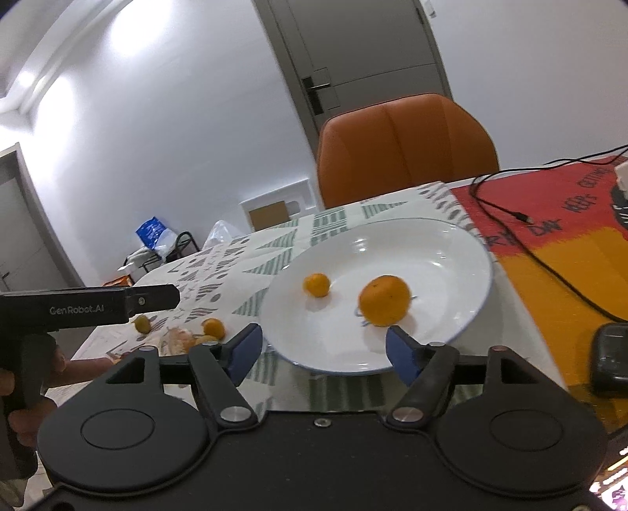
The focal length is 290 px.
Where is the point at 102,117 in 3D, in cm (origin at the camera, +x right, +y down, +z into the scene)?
(-162.0, -105.1, 151.0)

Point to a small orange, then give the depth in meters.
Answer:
(317, 284), 0.292 meters

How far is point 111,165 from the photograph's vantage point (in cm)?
170.1

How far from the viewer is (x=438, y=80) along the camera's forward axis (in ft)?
4.370

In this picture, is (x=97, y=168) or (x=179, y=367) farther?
(x=97, y=168)

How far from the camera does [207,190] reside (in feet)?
5.823

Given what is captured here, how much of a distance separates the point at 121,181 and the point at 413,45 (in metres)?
2.160

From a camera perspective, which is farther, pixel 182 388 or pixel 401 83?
pixel 401 83

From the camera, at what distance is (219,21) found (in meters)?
1.218

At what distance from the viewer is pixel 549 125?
65.0 centimetres

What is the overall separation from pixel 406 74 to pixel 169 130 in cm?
148.1

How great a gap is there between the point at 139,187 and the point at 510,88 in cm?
226.8

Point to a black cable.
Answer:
(521, 217)

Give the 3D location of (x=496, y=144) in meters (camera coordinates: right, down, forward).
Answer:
(0.794, -0.527, 1.091)

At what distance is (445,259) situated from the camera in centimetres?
25.8

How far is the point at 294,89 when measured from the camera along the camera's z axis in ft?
4.713

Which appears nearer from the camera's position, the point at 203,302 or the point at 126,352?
the point at 126,352

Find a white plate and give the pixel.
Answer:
(444,244)

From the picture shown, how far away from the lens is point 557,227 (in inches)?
10.42

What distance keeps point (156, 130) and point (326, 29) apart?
1.239m
